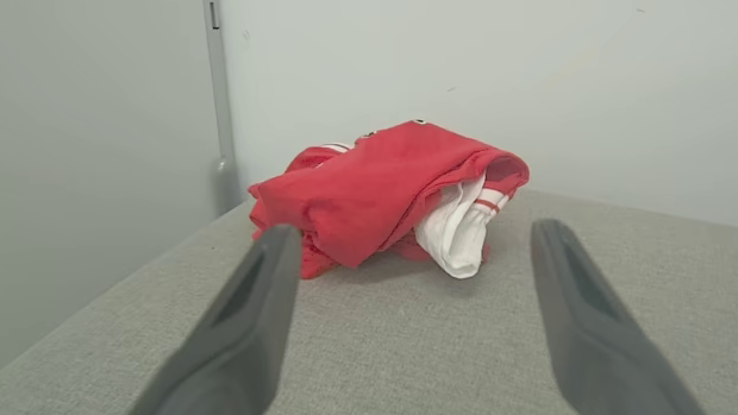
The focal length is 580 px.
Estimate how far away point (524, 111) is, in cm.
71.3
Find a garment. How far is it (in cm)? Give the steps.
Position in the image: (358, 194)
Edge pixels: (257, 199), (507, 199)
Size in pixels = 507 - 257 = 250 px
Physical size ≈ 16.0 cm
Depth = focal length · physical size / size in pixels = 580 · 16.0 / 250 = 37.1 cm
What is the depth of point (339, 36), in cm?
75.3
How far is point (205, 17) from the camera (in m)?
0.771
